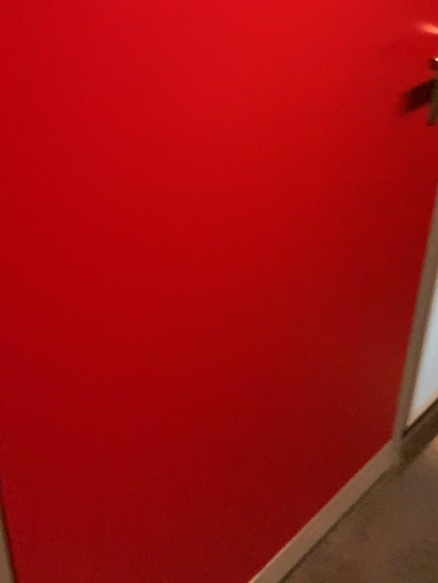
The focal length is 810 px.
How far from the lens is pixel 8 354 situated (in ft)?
2.73

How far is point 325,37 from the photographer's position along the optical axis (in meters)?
1.00

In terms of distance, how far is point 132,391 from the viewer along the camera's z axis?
3.38ft

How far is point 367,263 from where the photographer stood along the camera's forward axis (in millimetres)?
1391

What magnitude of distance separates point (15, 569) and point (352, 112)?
736 mm

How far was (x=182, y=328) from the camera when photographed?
1.05 meters

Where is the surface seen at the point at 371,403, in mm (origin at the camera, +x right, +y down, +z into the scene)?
(316, 231, 1691)

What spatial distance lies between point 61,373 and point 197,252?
0.72 ft

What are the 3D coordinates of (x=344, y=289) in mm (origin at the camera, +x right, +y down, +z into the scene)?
(212, -2, 1365)

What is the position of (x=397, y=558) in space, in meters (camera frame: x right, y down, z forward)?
(0.37, 0.55, 1.72)

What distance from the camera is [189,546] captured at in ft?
4.39

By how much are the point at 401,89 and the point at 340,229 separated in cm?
24

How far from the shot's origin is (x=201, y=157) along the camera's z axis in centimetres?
92

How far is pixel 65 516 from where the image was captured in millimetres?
1036

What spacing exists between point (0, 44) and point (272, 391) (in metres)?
0.80

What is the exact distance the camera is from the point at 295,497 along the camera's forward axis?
5.24 feet

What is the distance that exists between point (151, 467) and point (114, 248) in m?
0.39
